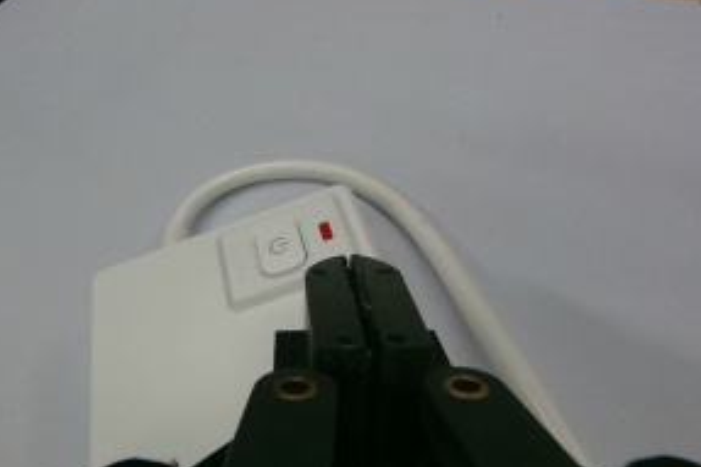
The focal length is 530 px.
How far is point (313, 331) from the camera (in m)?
0.081
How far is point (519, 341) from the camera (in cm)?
14.4
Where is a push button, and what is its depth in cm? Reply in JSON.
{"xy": [279, 243], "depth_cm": 14.9}
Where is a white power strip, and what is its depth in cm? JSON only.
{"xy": [196, 301], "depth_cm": 14.8}
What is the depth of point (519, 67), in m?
0.206
